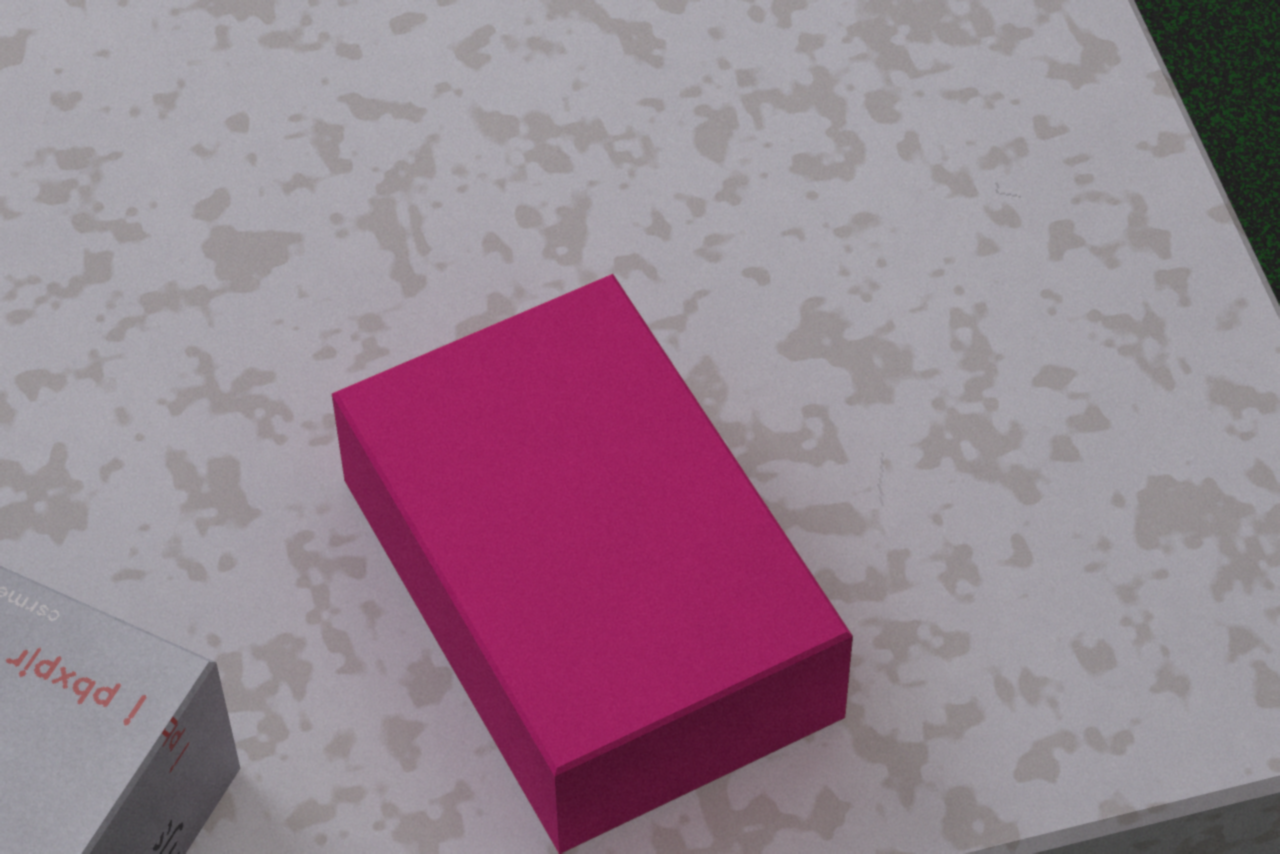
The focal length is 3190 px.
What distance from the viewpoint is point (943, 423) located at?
56.2 centimetres

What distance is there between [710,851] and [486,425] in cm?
7.9

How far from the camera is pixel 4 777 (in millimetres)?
482

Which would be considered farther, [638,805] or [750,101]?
[750,101]

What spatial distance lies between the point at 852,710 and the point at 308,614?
0.093m

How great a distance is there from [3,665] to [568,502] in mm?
94

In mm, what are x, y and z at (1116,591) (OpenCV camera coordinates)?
(81, 28, 542)

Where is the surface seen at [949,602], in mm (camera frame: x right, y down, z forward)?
(52, 30, 541)

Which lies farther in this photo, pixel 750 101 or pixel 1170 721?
pixel 750 101

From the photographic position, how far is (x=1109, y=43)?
612mm

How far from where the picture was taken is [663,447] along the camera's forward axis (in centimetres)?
52.5

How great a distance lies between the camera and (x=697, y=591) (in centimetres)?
51.0

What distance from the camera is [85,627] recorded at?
0.497 m

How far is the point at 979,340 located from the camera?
572mm

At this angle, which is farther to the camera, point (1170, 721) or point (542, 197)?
point (542, 197)

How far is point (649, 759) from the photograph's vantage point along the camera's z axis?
50.4cm

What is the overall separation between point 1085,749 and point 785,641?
0.058m

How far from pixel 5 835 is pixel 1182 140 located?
0.845 feet

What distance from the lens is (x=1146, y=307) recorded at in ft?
1.890

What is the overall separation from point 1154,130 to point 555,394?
0.457ft

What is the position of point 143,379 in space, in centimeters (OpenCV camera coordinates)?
(-8.8, -0.8, 56.8)
